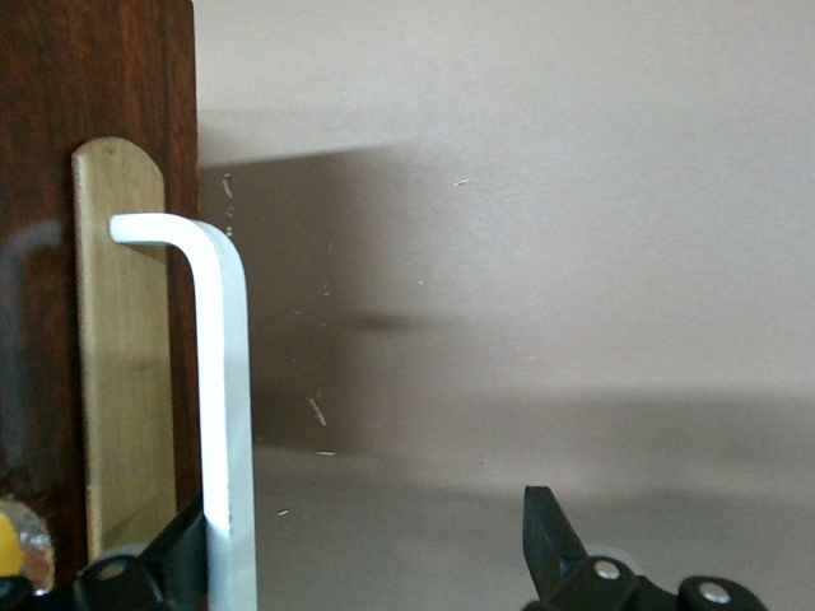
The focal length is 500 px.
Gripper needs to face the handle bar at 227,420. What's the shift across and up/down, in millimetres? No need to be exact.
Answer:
35 to the left, 39 up
